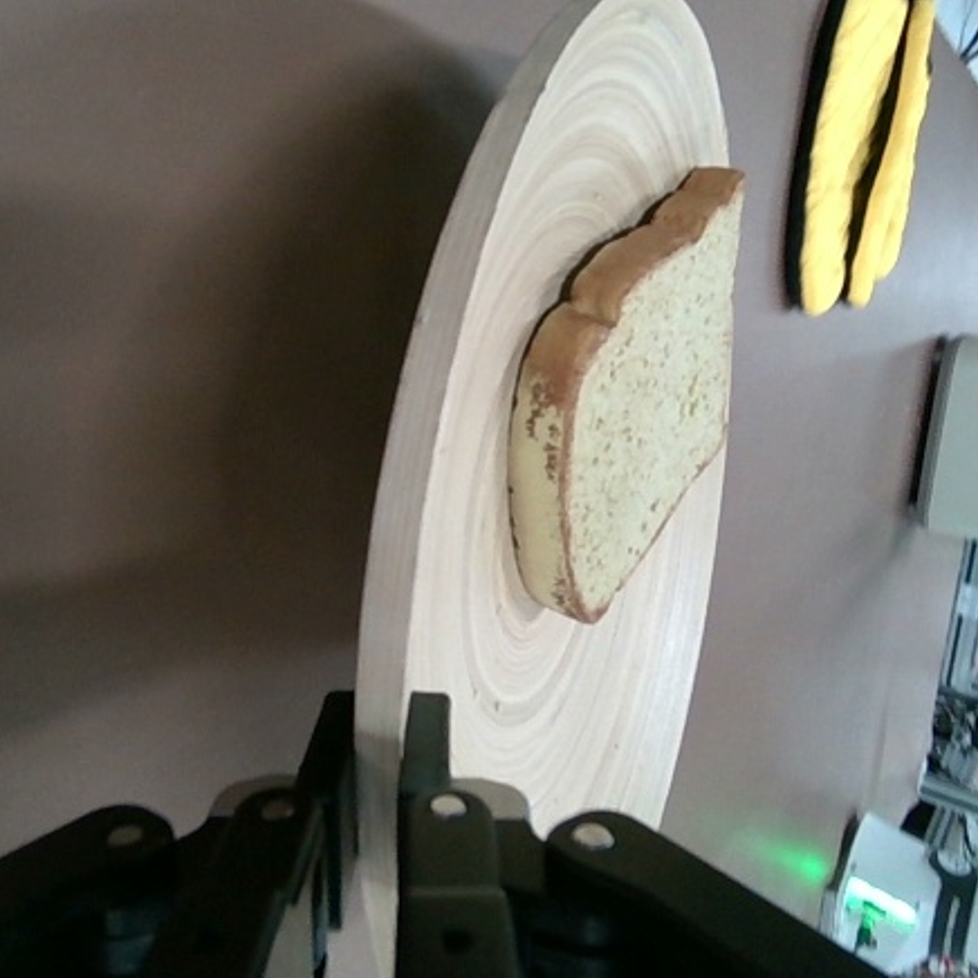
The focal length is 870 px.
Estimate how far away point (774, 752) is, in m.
0.755
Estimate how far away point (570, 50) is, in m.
0.188
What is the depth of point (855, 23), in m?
0.539
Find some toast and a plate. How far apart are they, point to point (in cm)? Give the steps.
Toast: pixel (633, 418), depth ≈ 26.4 cm
Plate: pixel (611, 151), depth ≈ 24.8 cm
Gap in the image plane ≈ 7.7 cm
Depth gap = 26.4 − 24.8 = 1.6 cm
Distance = √(gap in the image plane² + depth gap²) = √(7.7² + 1.6²) = 7.9 cm
